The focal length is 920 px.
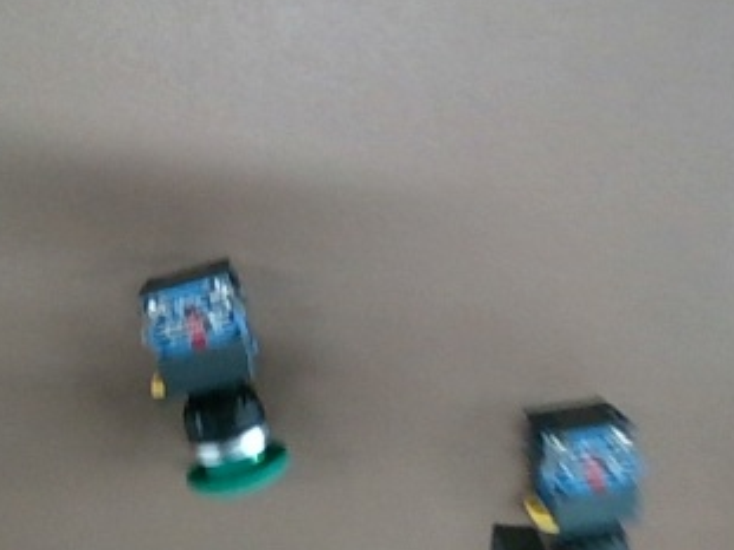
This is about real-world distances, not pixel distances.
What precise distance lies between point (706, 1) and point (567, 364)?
0.147 metres

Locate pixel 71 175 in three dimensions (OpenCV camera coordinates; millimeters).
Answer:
(-107, -36, 323)

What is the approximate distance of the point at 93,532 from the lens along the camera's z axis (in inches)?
13.97

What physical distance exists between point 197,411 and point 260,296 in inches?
1.94

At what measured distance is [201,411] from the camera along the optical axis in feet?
1.064

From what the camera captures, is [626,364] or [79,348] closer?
[79,348]

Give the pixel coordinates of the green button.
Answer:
(208,378)

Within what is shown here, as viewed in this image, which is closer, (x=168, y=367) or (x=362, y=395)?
(x=168, y=367)

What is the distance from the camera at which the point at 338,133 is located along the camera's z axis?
334 millimetres

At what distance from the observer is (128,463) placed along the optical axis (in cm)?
35.1

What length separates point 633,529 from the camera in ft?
1.271

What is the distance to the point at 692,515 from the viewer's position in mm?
390

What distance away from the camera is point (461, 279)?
354mm

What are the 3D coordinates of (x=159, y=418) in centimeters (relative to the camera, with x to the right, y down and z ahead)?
(-8.0, 5.5, 34.9)

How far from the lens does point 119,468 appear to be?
35.1 cm

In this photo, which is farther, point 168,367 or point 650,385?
point 650,385

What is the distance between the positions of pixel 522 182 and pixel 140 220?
0.143 metres

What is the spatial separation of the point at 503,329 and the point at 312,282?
0.252 ft

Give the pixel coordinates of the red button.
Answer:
(586, 508)
